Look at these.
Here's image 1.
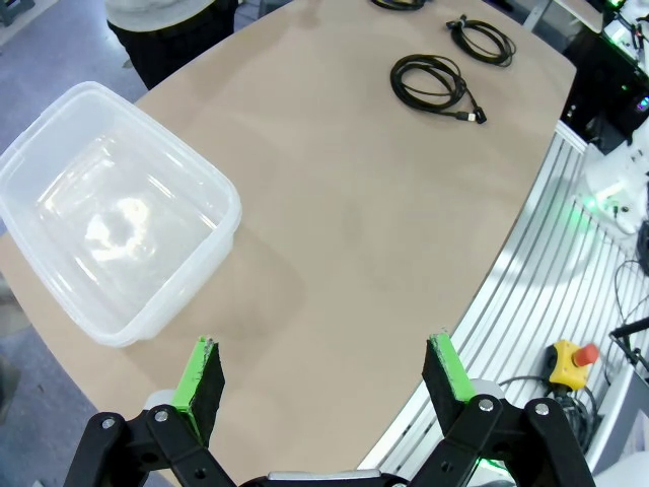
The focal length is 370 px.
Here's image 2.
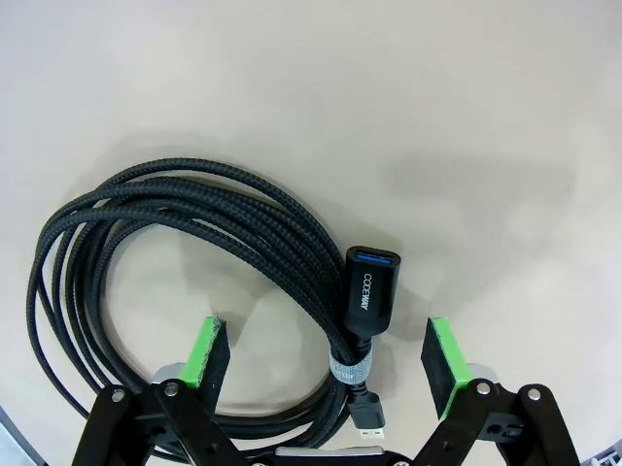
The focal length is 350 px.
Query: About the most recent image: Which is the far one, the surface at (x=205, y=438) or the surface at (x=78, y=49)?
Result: the surface at (x=78, y=49)
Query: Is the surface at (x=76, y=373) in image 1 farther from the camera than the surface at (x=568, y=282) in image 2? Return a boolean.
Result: true
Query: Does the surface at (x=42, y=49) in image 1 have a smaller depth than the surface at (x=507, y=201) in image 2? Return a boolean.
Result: false
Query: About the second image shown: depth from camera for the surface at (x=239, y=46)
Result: 0.106 m
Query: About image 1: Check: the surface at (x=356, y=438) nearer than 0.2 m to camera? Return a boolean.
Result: false
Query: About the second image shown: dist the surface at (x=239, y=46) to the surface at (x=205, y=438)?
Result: 0.119 m
